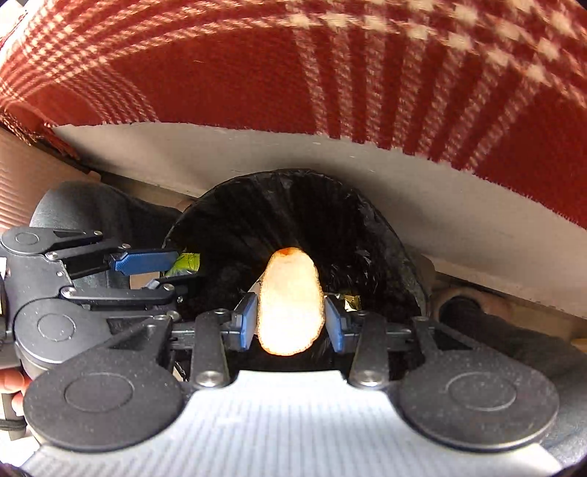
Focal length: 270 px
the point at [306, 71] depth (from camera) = 9.3 cm
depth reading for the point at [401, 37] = 6.0 cm
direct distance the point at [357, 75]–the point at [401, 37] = 2.7 cm
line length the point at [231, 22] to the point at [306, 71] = 3.5 cm
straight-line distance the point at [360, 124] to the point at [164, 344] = 12.0 cm
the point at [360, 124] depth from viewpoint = 11.8 cm
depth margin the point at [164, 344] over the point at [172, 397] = 2.7 cm
